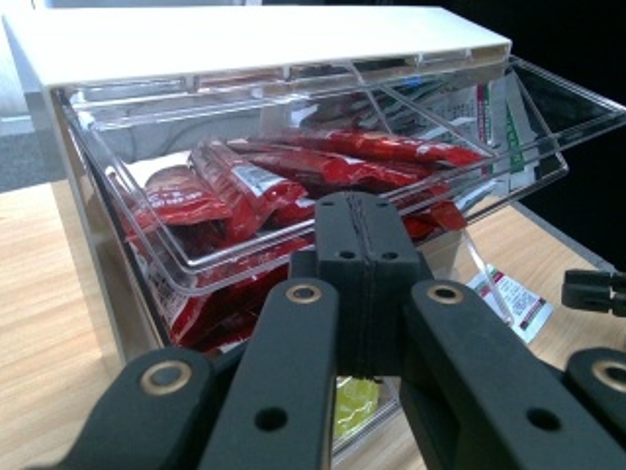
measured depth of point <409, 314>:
0.078 m
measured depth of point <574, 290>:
0.409 m
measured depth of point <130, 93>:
0.147 m
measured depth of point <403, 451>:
0.323 m
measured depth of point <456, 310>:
0.072 m
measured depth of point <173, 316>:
0.123 m
